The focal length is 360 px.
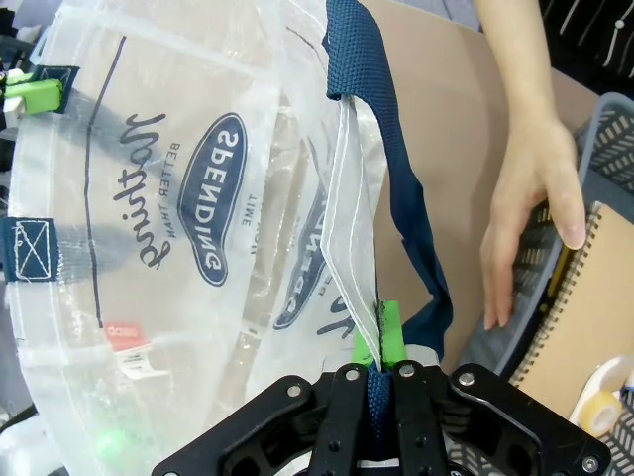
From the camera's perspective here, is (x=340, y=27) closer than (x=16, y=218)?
Yes

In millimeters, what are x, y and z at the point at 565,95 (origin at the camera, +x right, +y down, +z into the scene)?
(278, -168, 311)

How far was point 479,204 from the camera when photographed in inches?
13.15

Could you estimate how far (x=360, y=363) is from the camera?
111mm

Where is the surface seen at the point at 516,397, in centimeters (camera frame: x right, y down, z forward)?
(5.5, 4.2, 8.3)

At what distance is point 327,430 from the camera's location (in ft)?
0.270

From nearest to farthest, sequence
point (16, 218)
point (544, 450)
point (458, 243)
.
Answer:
1. point (544, 450)
2. point (16, 218)
3. point (458, 243)

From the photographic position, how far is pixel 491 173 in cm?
33.2

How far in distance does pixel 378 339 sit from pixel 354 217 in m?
0.043

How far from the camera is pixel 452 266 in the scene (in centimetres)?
33.5

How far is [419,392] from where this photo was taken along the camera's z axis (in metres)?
0.092

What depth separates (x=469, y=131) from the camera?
335 millimetres

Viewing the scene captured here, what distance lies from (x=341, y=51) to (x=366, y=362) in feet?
0.342

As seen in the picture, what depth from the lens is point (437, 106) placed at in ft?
1.110

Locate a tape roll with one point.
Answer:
[604,396]

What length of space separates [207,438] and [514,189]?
245 mm

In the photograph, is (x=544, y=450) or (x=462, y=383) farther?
(x=462, y=383)

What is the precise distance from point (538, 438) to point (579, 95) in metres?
0.411

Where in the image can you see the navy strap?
(396,198)
